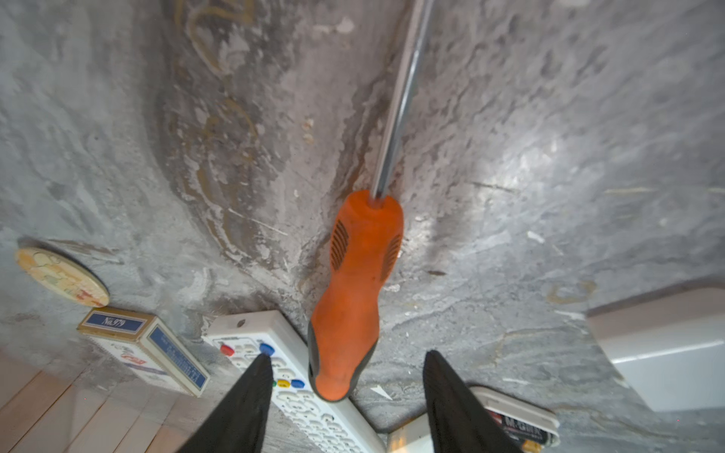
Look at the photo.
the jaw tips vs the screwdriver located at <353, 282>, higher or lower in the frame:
lower
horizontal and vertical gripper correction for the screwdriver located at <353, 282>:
right 0.00 metres; up 0.04 metres
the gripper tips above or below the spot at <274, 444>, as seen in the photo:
above
